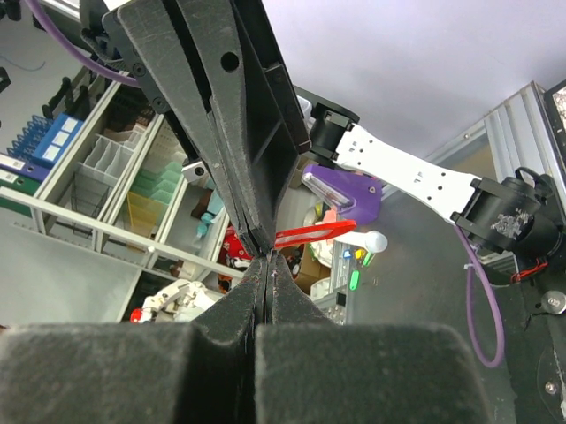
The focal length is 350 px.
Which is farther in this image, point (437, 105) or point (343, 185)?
point (343, 185)

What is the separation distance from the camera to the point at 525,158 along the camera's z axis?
55.1 cm

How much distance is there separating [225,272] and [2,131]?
1659 millimetres

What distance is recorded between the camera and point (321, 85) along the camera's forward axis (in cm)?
67.0

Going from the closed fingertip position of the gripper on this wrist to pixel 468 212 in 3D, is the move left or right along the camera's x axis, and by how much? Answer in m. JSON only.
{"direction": "right", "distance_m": 0.228}

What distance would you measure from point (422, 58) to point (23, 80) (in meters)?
2.712

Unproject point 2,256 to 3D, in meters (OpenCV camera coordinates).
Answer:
(-1.705, 0.257, 2.065)

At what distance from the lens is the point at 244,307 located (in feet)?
0.284

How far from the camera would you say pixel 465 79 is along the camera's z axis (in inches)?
23.91

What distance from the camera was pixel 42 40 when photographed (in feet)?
8.080

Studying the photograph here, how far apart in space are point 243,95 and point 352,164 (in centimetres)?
37.8

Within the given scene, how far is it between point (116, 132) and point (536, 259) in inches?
92.74

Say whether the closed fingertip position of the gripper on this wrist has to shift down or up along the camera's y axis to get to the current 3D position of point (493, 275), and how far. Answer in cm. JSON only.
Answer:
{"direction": "down", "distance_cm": 7.3}

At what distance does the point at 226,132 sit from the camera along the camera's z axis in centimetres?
14.3

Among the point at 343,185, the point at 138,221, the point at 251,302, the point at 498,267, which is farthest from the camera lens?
the point at 138,221

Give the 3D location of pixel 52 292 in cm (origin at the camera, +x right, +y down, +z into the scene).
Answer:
(-142.8, 48.4, 210.6)

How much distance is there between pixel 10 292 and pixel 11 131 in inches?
39.49

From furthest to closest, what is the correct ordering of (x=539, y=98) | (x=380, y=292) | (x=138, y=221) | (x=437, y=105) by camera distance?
(x=138, y=221)
(x=380, y=292)
(x=437, y=105)
(x=539, y=98)

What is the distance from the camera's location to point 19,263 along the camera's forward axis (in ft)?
6.844

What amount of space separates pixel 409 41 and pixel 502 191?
312mm

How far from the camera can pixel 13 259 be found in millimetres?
2083

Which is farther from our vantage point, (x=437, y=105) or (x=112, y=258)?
(x=112, y=258)

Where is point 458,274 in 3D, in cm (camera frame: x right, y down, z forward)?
(29.1, 10.1, 57.9)

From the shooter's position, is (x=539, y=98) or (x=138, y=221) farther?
(x=138, y=221)

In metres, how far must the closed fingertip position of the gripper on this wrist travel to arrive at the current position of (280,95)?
0.088

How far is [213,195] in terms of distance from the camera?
234.9cm

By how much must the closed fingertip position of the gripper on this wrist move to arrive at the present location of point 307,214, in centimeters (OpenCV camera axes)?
(18.7, -1.8, 273.4)
